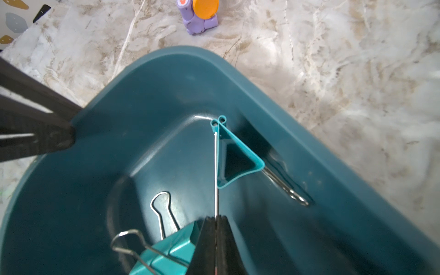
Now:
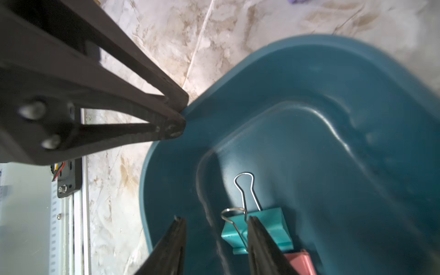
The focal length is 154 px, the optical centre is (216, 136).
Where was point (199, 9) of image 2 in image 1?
[116, 42]
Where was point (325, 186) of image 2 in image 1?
[233, 186]
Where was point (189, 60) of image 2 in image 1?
hidden
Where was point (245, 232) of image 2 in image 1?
[155, 261]
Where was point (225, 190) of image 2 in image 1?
[142, 217]
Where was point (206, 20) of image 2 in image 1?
[123, 50]
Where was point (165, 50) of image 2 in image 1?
[81, 80]
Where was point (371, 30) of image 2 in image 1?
[248, 53]
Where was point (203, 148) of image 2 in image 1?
[112, 174]
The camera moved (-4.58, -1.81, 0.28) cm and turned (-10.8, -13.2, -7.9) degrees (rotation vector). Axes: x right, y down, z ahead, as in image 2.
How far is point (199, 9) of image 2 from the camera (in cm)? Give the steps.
Match in image 1: (116, 42)
Lens distortion: small, but non-square pixels can throw off triangulation
Depth by eye ~ 20.6 cm
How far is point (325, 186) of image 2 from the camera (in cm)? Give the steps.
Match in image 1: (233, 186)
Lens distortion: small
Without the rotation = (233, 186) rotated by (10.8, 13.2, 7.9) degrees = (264, 161)
Shift in x = 264 - 325 = -61 px
Pixels from centre = 264 - 216 = 48 px
Depth = (focal length * move right - pixels from centre * move ahead) / shift = (154 * (-4.58) - 48 * 0.28) / (-61) = (-705.32 - 13.44) / (-61) = -718.76 / (-61) = 11.8 cm
